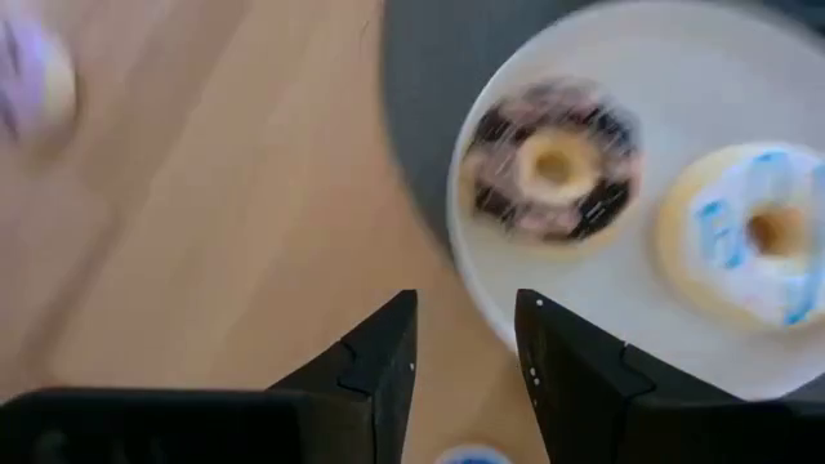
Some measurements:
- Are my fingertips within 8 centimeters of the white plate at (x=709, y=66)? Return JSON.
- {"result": false}
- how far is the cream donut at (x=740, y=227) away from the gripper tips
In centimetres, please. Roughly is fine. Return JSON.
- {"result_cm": 16}
